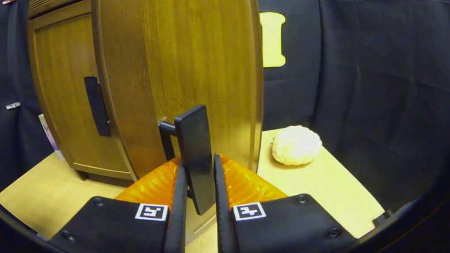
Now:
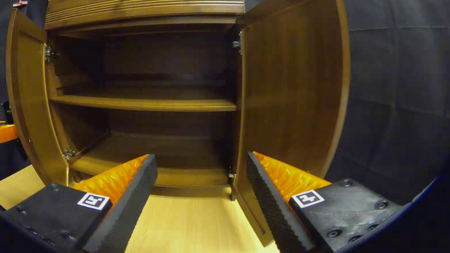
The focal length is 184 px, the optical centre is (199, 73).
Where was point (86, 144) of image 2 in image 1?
hidden
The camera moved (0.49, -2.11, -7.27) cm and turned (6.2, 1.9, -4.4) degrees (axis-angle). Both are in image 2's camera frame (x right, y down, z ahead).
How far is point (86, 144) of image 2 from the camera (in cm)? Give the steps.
Same point in image 1: hidden, so can't triangulate
Depth ≈ 57.1 cm
